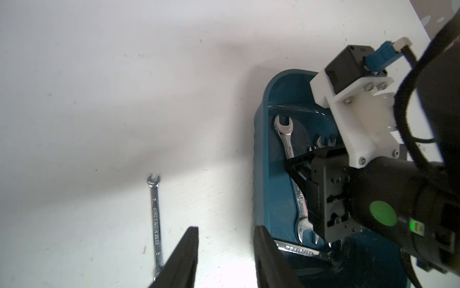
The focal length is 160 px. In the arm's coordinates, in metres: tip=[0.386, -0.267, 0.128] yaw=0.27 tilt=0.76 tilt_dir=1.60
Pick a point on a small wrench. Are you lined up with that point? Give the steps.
Small wrench: pixel (154, 179)
Going straight down, the gripper lands at: (208, 208)
Offset right in the image ~ -0.066 m
Offset up in the image ~ 0.034 m
Image right, in the arm's axes = (cos(yaw), sin(yaw)) = (cos(0.27), sin(0.27)) = (0.964, 0.267)
Image up, in the arm's axes = (-sin(yaw), cos(yaw)) = (-0.267, 0.964)
Move = offset right * image right + offset up * image up = -0.066 * (0.964, 0.267) + 0.034 * (-0.267, 0.964) = (-0.073, 0.015) m
Goal = tip + move = (0.386, -0.267) + (-0.073, 0.015) = (0.313, -0.252) m
Distance to move = sqrt((-0.073)**2 + 0.015**2) = 0.075 m
Lined up (within 0.02 m)? 0.075 >= 0.02, so no
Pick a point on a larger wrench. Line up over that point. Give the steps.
Larger wrench: pixel (301, 225)
Going straight down, the gripper lands at: (208, 208)
Offset right in the image ~ 0.124 m
Offset up in the image ~ -0.023 m
Image right, in the arm's axes = (cos(yaw), sin(yaw)) = (cos(0.27), sin(0.27)) = (0.964, 0.267)
Image up, in the arm's axes = (-sin(yaw), cos(yaw)) = (-0.267, 0.964)
Move = offset right * image right + offset up * image up = 0.124 * (0.964, 0.267) + (-0.023) * (-0.267, 0.964) = (0.126, 0.011) m
Goal = tip + move = (0.386, -0.267) + (0.126, 0.011) = (0.512, -0.256) m
Distance to move = sqrt(0.126**2 + 0.011**2) = 0.126 m
Lined up to begin with (within 0.02 m)? 0.126 >= 0.02, so no
